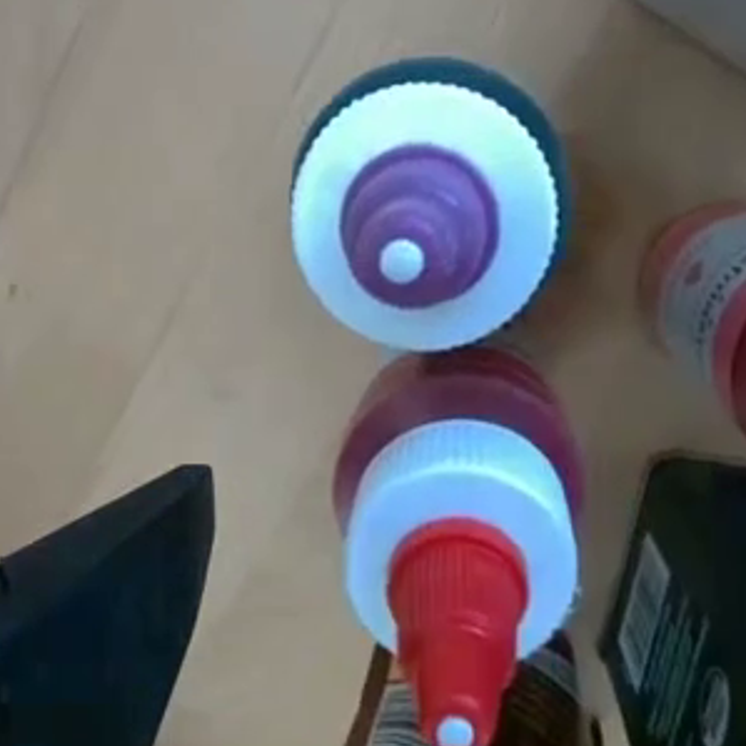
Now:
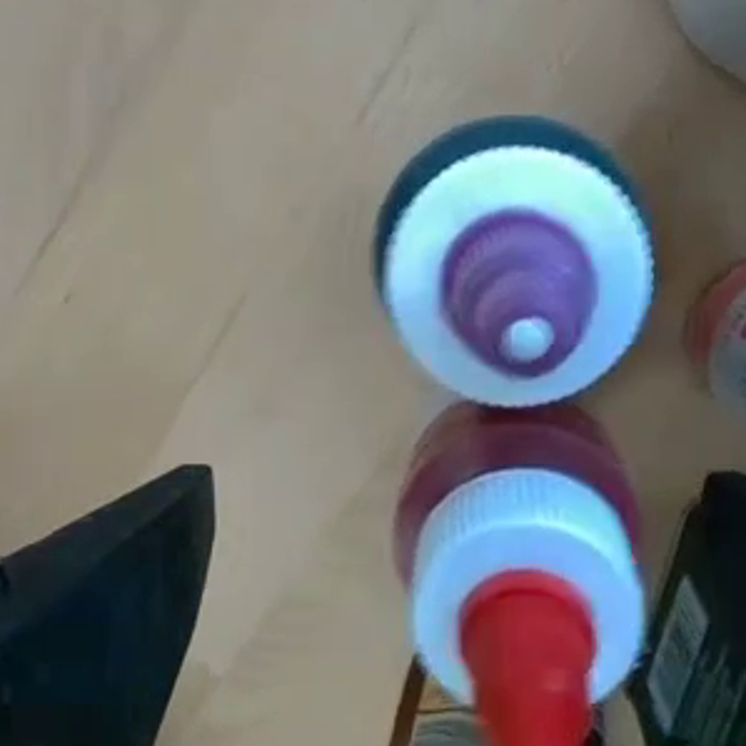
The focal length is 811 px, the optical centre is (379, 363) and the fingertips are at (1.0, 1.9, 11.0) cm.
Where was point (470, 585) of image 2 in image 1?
[398, 536]
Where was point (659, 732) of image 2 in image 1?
[631, 688]
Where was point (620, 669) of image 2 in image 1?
[555, 616]
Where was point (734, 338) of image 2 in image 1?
[679, 286]
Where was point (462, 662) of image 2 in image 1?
[390, 614]
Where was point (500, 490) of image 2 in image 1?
[427, 440]
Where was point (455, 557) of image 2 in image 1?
[382, 508]
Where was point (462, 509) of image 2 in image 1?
[389, 461]
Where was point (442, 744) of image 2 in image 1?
[406, 712]
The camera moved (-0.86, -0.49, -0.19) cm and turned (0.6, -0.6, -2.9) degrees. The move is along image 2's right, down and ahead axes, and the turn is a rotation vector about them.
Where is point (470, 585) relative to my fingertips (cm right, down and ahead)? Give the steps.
In image 1: (398, 536)
Lens distortion: small
With the camera's turn undone = (398, 536) rotated by (-0.6, 0.6, 2.9) degrees = (398, 546)
Parallax in x = 398 - 470 = -72 px
Pixels from centre = 398 - 379 = 19 px
Depth = (focal length · move right - pixels from centre · move ahead) / parallax = (811 · (-0.86) - 19 · (-0.19)) / (-72) = (-697.46 - (-3.61)) / (-72) = -693.85 / (-72) = 9.6 cm
Right of the camera = (x - centre x) · depth / focal length = (470 - 379) · 9.6 / 811 = 1.1 cm
Down from the camera = (y - centre y) · depth / focal length = (585 - 363) · 9.6 / 811 = 2.6 cm
Offset = (right, down, depth) - fingertips = (1.1, 2.6, 9.6) - (1.0, 1.9, 11.0) = (0.1, 0.7, -1.4) cm
If I closed now, would that point be between the fingertips? yes
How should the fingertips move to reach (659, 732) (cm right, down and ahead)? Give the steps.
In image 1: (631, 688)
Lens distortion: small
With the camera's turn undone = (631, 688) rotated by (-0.6, 0.6, 2.9) degrees = (624, 712)
Parallax in x = 624 - 659 = -35 px
Pixels from centre = 624 - 379 = 245 px
Depth = (focal length · move right - pixels from centre · move ahead) / parallax = (811 · (-0.86) - 245 · (-0.19)) / (-35) = (-697.46 - (-46.55)) / (-35) = -650.91 / (-35) = 18.6 cm
Right of the camera ≈ 6.5 cm
Down from the camera ≈ 8.6 cm
Offset = (right, down, depth) - fingertips = (6.5, 8.6, 18.6) - (1.0, 1.9, 11.0) = (5.5, 6.7, 7.6) cm
If I closed now, would that point be between the fingertips? no
